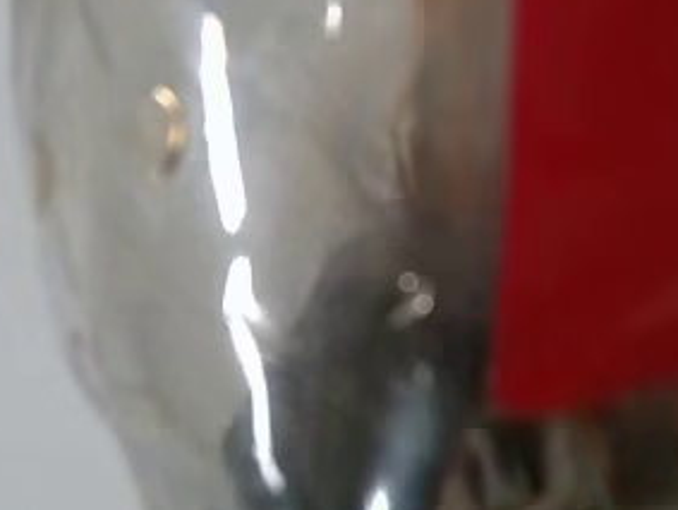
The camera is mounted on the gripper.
For this image, determine the depth of the surface at [607, 58]. Reply in plain English.
Estimated at 16.6 centimetres.
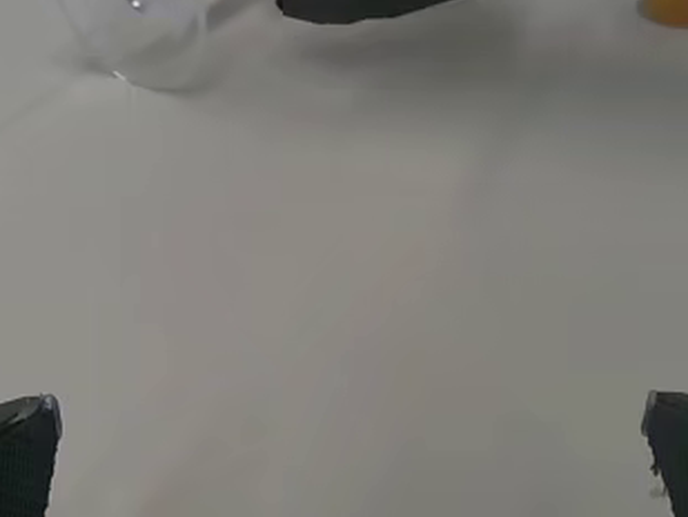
For this image, determine the depth of the surface at [392, 70]. Reply in plain English.
Estimated at 30.3 centimetres.
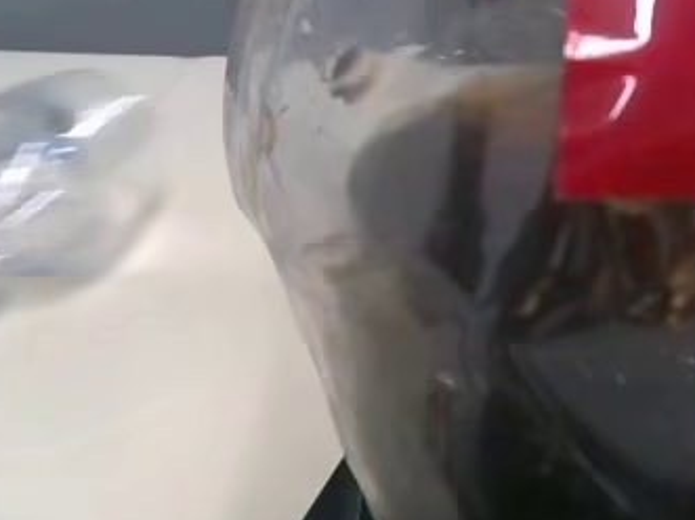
For this image, determine the depth of the surface at [232, 477]. Reply in plain English.
Estimated at 22.9 centimetres.
